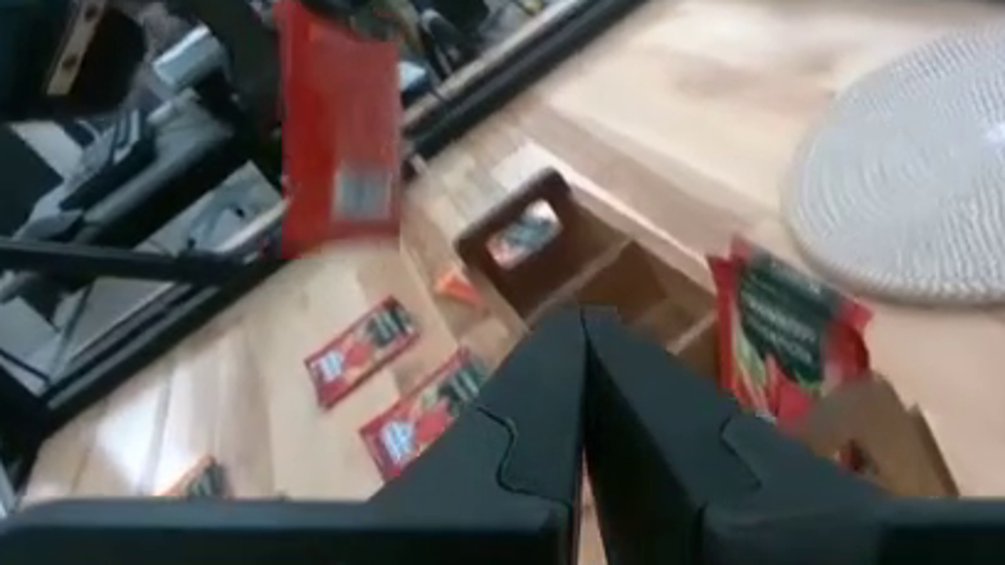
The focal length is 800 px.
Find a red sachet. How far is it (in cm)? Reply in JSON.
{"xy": [337, 65], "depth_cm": 23.6}
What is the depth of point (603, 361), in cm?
8.8
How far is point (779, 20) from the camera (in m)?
0.577
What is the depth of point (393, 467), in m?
0.404
